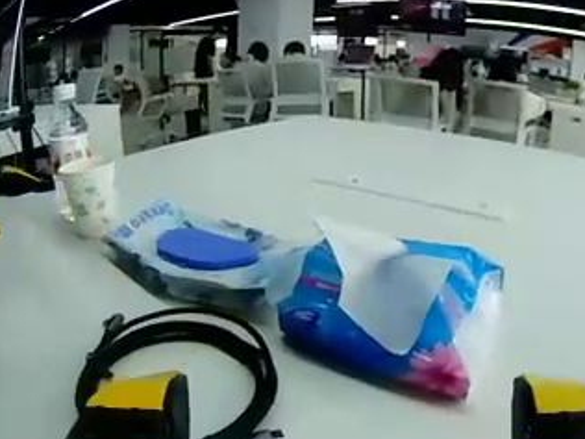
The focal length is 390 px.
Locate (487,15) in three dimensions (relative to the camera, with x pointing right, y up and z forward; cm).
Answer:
(261.5, 281.5, 437.2)

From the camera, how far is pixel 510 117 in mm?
2549

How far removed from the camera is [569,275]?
1.061 ft

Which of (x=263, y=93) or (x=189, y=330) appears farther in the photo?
(x=263, y=93)

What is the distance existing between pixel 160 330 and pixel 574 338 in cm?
31.5

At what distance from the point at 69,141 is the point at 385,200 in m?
0.43

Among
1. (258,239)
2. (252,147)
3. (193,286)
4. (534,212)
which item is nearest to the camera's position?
(193,286)

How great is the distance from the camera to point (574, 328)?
0.25m

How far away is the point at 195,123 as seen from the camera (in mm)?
4235

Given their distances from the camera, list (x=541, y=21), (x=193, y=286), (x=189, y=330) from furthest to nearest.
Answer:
1. (x=541, y=21)
2. (x=193, y=286)
3. (x=189, y=330)

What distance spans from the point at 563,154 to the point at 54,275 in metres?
1.11

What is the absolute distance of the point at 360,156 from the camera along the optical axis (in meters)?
0.77

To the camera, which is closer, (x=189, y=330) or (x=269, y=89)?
(x=189, y=330)

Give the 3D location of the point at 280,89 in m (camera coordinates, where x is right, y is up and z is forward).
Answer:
(-0.120, 1.134, 3.318)

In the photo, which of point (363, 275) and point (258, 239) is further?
point (258, 239)

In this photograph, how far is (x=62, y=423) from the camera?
18.5 cm

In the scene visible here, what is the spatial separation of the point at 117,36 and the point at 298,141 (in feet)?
17.21

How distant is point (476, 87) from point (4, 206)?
2.98 m

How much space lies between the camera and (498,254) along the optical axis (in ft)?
1.22

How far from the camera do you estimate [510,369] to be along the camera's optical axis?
0.22 meters

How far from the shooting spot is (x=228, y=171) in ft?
2.22

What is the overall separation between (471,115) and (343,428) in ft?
9.81

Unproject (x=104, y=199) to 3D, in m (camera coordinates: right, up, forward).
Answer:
(-0.218, 0.022, 0.416)
